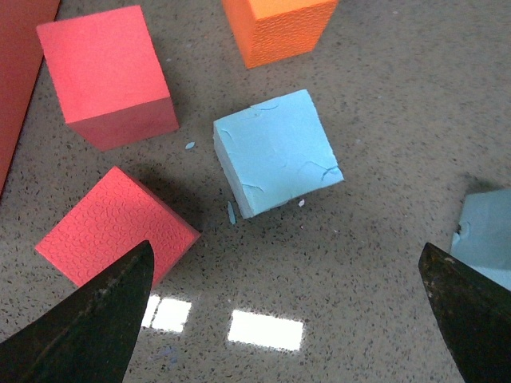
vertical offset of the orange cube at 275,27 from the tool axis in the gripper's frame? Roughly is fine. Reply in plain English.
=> Shift 6 centimetres up to line up.
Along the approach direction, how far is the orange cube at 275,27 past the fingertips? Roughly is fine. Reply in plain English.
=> The orange cube at 275,27: 16 centimetres.
